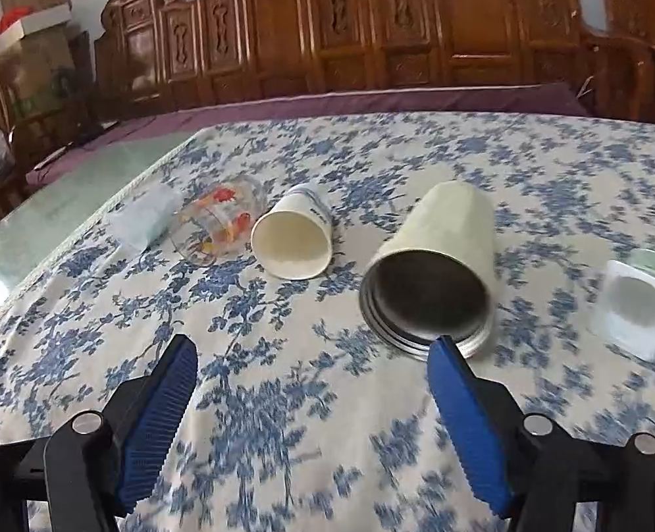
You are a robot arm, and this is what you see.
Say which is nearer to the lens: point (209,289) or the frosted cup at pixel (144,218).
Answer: point (209,289)
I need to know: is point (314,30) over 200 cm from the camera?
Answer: No
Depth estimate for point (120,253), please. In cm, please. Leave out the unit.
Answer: 46.4
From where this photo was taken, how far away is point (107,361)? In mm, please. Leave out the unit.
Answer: 319
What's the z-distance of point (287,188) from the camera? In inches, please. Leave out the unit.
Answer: 20.3
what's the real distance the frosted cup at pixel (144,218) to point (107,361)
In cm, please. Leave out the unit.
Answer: 19.5
